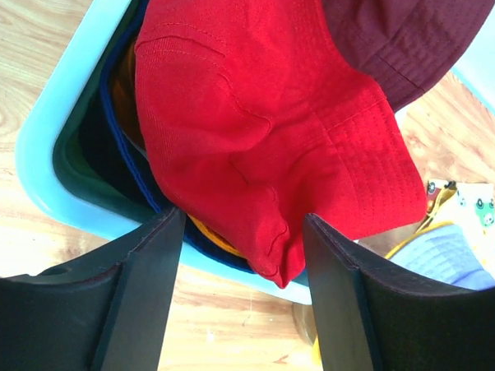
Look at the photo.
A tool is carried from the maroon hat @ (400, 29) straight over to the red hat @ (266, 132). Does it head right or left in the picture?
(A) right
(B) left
B
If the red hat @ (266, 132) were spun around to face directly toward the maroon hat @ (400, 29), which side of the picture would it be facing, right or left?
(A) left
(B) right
B
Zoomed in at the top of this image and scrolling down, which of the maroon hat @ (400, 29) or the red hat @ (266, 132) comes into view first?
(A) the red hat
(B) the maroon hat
B
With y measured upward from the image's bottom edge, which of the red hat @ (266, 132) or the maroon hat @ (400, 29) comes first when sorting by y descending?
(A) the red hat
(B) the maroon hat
B
